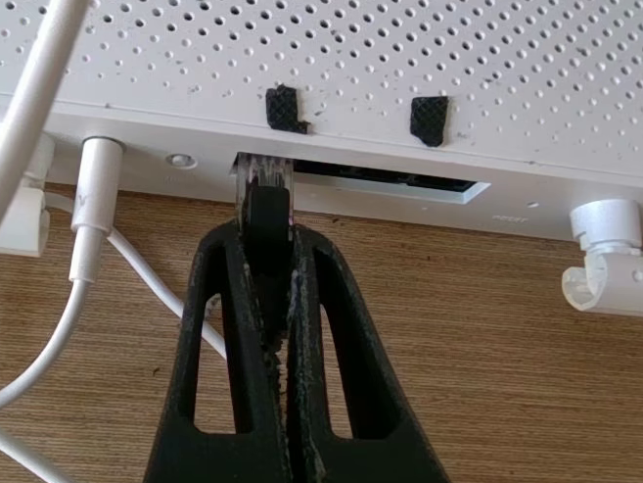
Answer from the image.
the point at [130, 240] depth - 0.145 m.
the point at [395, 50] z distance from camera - 0.141 m.
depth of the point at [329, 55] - 0.133 m.
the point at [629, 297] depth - 0.149 m.
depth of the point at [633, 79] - 0.154 m.
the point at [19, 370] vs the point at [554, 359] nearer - The point at [19, 370].
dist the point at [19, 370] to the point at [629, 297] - 0.134 m.
